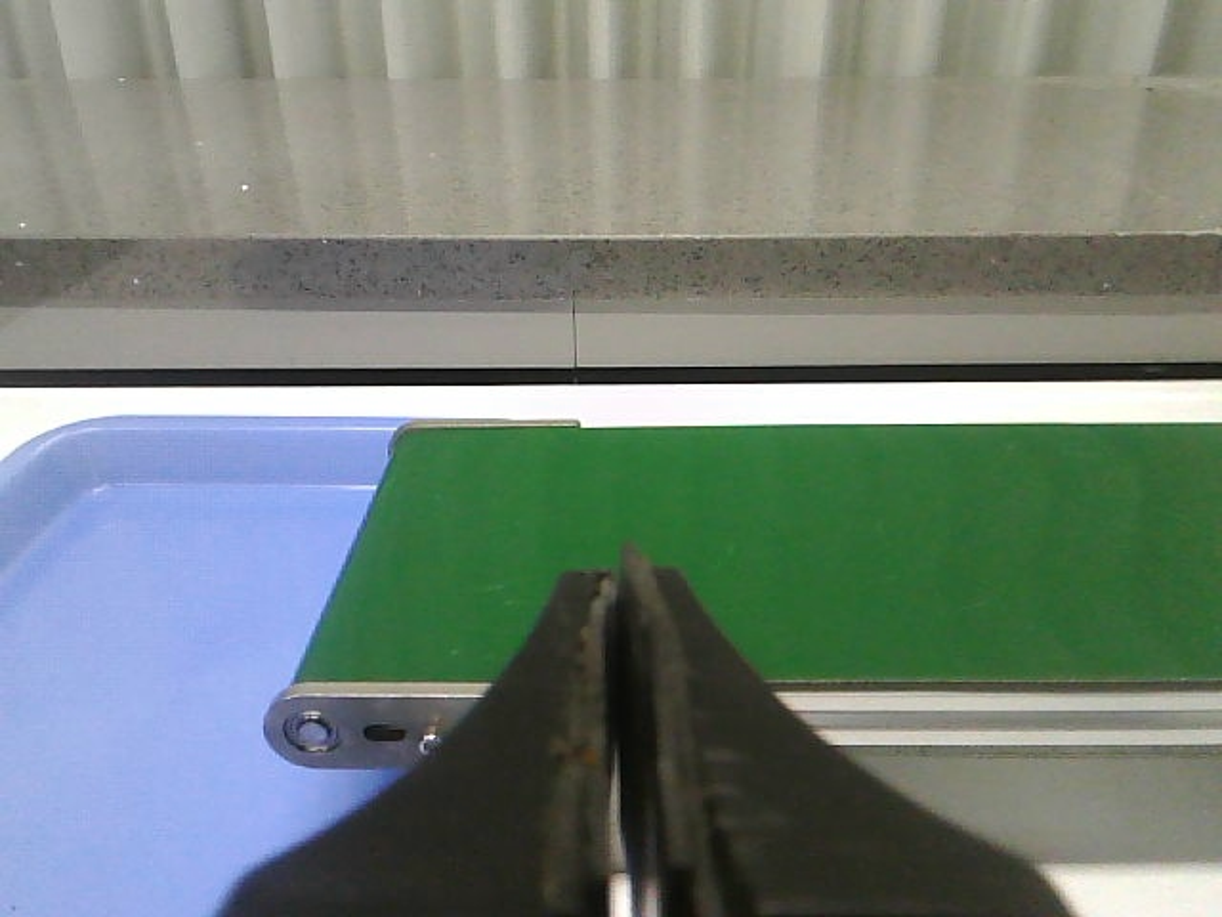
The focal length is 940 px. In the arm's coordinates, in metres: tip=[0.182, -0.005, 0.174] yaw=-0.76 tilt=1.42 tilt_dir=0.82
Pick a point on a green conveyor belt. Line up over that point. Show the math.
Green conveyor belt: at (850, 553)
Where the gripper would land: below the image
Error right in the image ≈ 0.078 m
Error up in the image ≈ 0.163 m
Image right, in the arm's axes = (cos(yaw), sin(yaw)) = (cos(-0.76), sin(-0.76)) = (0.725, -0.689)
Image up, in the arm's axes = (-sin(yaw), cos(yaw)) = (0.689, 0.725)
Move = error right · image right + error up · image up = 0.078 · (0.725, -0.689) + 0.163 · (0.689, 0.725) = (0.169, 0.064) m
Goal = tip + move = (0.182, -0.005) + (0.169, 0.064) = (0.351, 0.059) m
Distance to move = √(0.169² + 0.064²) = 0.181 m
Lined up to begin with (within 0.02 m)? 0.181 ≥ 0.02, so no
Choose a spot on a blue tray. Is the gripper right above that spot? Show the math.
Blue tray: at (172, 545)
Where the gripper would land: below the image
Error right in the image ≈ -0.200 m
Error up in the image ≈ 0.264 m
Image right, in the arm's axes = (cos(yaw), sin(yaw)) = (cos(-0.76), sin(-0.76)) = (0.725, -0.689)
Image up, in the arm's axes = (-sin(yaw), cos(yaw)) = (0.689, 0.725)
Move = error right · image right + error up · image up = -0.200 · (0.725, -0.689) + 0.264 · (0.689, 0.725) = (0.037, 0.329) m
Goal = tip + move = (0.182, -0.005) + (0.037, 0.329) = (0.219, 0.324) m
Distance to move = √(0.037² + 0.329²) = 0.331 m
Lined up (within 0.02 m)? 0.331 ≥ 0.02, so no
